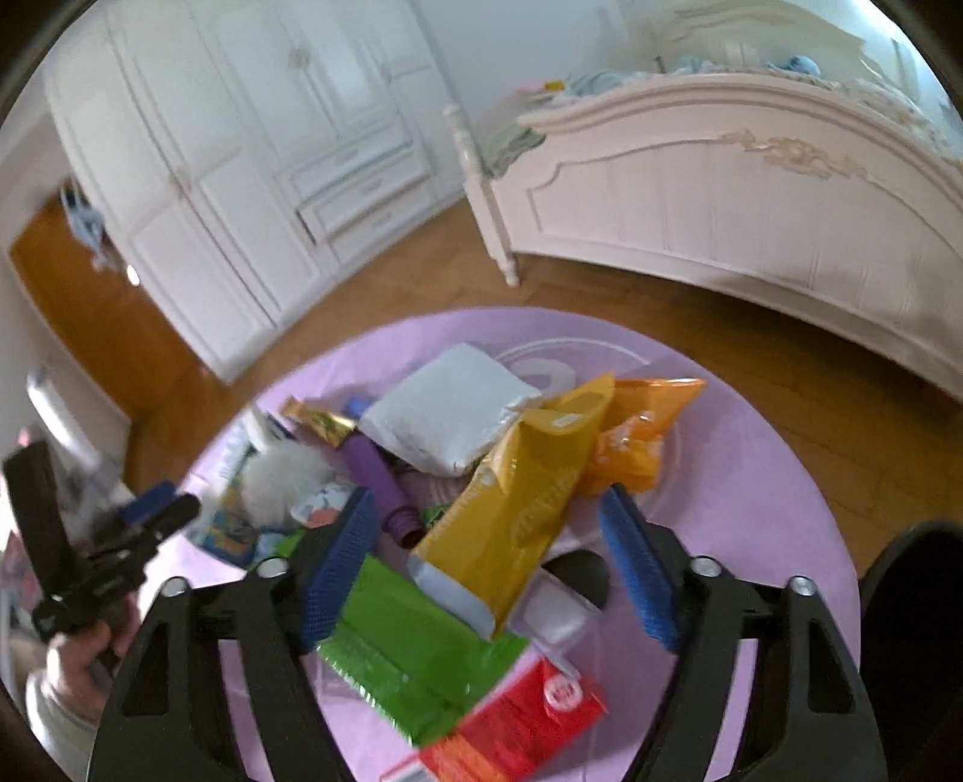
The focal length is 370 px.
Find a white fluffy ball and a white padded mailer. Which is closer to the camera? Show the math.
White fluffy ball: at (277, 482), depth ≈ 20.1 cm
White padded mailer: at (446, 409), depth ≈ 24.7 cm
Compare the depths: 20.1 < 24.7
Closer: white fluffy ball
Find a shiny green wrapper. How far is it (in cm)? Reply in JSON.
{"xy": [410, 650], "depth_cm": 13.1}
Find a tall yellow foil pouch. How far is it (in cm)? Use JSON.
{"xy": [530, 482], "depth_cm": 15.9}
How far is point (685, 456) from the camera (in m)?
0.178
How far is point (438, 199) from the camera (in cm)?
221.7
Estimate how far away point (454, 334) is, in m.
0.308
